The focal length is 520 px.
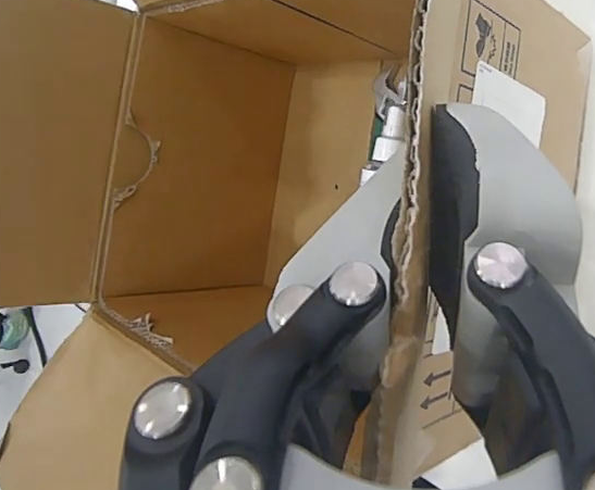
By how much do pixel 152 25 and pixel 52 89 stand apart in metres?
0.081

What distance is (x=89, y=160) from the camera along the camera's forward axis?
1.335 ft

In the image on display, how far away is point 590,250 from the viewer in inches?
12.20

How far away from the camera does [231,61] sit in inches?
17.58

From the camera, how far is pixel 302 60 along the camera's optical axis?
1.486 feet

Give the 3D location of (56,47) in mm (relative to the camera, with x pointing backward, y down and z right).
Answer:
(-372, -132, -161)

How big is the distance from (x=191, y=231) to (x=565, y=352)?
0.418m

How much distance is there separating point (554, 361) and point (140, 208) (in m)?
0.403

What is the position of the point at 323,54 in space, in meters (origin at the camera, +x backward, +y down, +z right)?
(-0.413, -0.153, 0.015)

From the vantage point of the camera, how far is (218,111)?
17.83 inches

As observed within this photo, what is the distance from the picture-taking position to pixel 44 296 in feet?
1.368

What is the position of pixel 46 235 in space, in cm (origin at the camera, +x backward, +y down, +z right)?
(-40.6, -1.0, -16.9)

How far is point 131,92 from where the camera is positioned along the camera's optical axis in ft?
1.337

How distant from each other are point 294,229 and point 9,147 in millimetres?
217

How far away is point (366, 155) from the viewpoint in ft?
1.372

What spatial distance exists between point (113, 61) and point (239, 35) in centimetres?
8.9

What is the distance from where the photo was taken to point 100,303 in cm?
43.5
